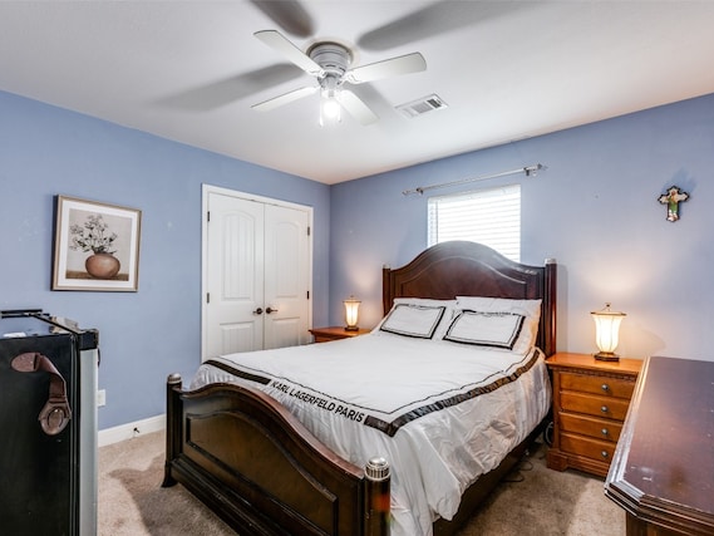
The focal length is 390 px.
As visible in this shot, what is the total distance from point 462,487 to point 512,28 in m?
2.10

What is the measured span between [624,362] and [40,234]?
408cm

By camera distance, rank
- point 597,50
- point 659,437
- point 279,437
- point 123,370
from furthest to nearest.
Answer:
point 123,370, point 597,50, point 279,437, point 659,437

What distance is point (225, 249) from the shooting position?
3.76 m

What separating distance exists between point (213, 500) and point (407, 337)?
1.85 meters

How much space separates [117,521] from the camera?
199 centimetres

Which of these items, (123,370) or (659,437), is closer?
(659,437)

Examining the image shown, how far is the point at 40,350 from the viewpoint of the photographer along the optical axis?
2.81ft

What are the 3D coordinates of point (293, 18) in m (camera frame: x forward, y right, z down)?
(1.80, -0.30, -1.16)

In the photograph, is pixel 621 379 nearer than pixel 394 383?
No

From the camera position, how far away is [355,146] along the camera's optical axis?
3.50 meters

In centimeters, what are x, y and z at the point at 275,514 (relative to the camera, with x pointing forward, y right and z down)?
(167, -35, 106)

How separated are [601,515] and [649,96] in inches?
101

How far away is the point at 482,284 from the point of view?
337 cm

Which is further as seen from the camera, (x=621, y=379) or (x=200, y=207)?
(x=200, y=207)

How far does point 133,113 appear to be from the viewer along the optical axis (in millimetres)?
2846

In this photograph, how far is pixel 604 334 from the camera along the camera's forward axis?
2.66m

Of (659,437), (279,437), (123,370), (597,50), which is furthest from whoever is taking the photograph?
(123,370)

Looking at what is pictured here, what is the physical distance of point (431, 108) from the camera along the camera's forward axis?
2720 mm

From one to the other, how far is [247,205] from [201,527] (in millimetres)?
2801

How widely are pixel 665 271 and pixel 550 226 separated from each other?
833 mm

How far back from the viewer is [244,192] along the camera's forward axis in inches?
154

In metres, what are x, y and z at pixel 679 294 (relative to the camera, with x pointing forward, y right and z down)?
(2.58, 2.17, 0.18)
